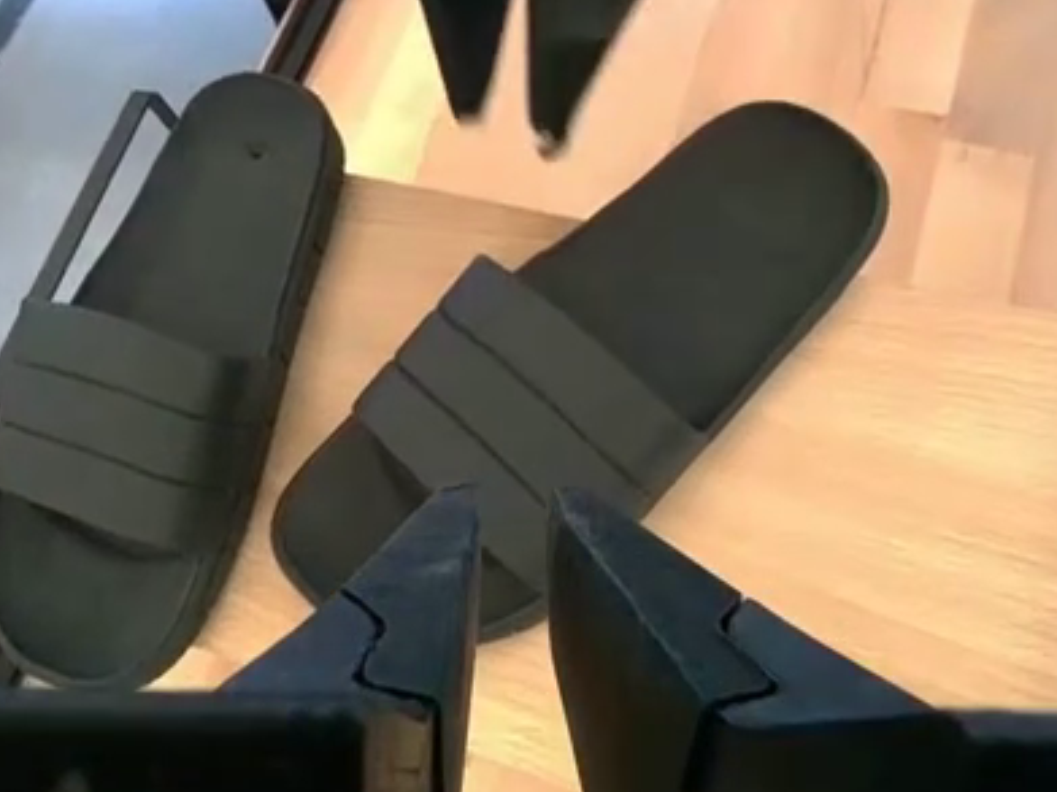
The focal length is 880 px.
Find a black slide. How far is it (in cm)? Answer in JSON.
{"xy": [587, 358], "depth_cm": 27.0}
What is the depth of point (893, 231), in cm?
47.4
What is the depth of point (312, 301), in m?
0.364
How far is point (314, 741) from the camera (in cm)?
3.7
